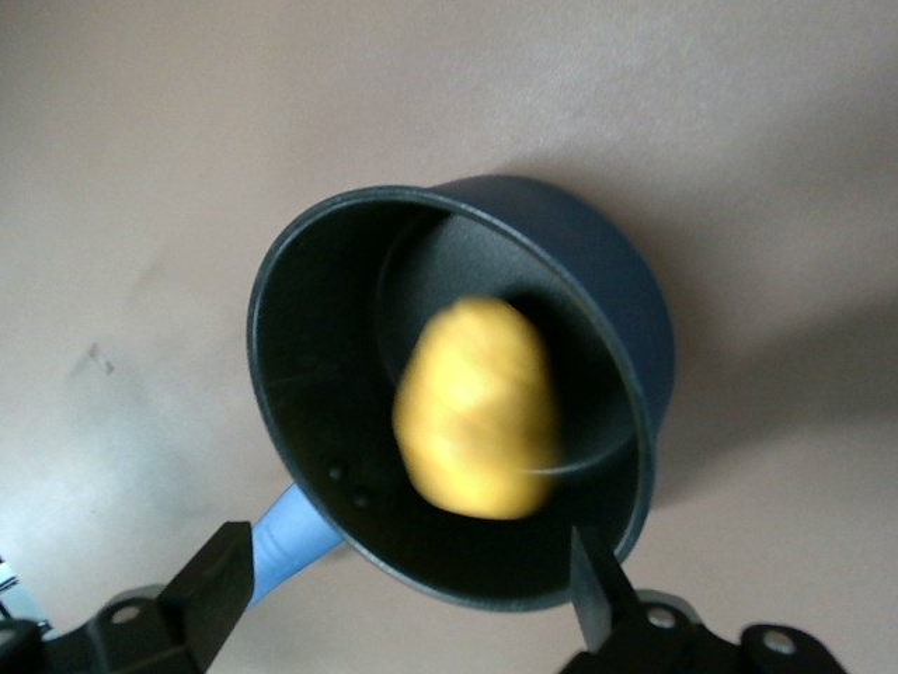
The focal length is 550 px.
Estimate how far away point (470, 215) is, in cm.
16.0
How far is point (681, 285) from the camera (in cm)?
22.1
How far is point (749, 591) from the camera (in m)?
0.25
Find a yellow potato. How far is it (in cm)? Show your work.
Location: (474, 420)
Edges: (476, 298), (476, 516)
Apparent span = 516 - 298 = 218 px
Physical span ~ 9.2 cm
Depth = focal length * physical span / apparent span = 550 * 9.2 / 218 = 23.2 cm
